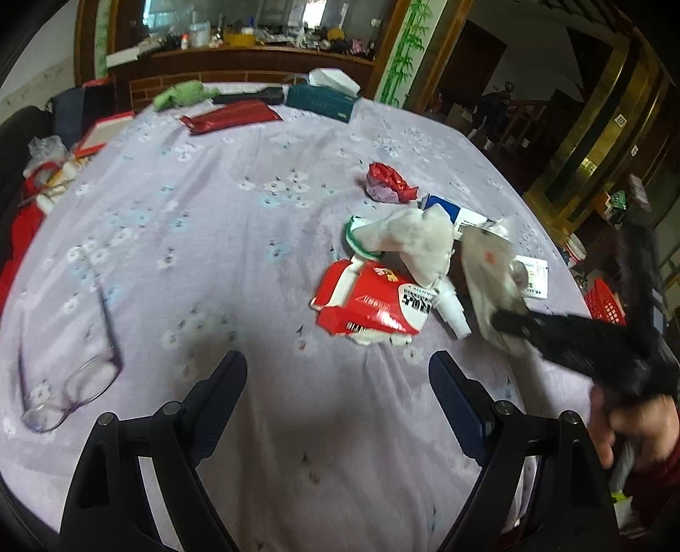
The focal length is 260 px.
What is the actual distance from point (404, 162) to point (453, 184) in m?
0.099

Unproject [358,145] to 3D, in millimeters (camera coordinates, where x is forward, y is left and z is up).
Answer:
(408, -35, 238)

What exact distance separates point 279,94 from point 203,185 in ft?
1.093

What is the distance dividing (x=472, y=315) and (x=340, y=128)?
40.0cm

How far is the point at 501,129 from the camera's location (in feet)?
7.979

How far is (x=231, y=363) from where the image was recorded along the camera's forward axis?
106 mm

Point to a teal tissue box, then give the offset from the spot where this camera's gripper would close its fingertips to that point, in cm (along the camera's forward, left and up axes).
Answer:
(319, 100), offset (30.1, 3.8, 40.0)

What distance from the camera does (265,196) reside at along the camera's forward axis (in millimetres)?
275

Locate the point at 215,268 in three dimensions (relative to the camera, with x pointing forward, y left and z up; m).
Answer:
(0.210, 0.107, 0.013)

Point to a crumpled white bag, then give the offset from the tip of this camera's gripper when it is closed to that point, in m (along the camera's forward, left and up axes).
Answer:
(412, 242), offset (0.063, -0.057, 0.065)

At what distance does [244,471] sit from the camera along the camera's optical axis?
12.9 centimetres

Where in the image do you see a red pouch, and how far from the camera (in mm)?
[230, 117], 351 mm

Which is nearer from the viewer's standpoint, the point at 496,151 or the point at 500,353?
the point at 500,353

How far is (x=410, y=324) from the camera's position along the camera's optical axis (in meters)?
0.191

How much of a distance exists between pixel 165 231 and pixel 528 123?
3840mm

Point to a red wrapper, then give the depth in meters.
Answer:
(387,183), 0.288 meters

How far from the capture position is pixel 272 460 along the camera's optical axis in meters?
0.138

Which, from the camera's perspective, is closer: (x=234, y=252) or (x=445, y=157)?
(x=234, y=252)

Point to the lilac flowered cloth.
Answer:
[170,221]

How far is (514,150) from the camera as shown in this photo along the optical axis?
2522 millimetres

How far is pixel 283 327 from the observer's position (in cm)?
19.6

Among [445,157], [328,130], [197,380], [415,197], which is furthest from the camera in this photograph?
[445,157]

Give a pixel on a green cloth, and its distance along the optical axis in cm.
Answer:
(179,94), 35.2 cm
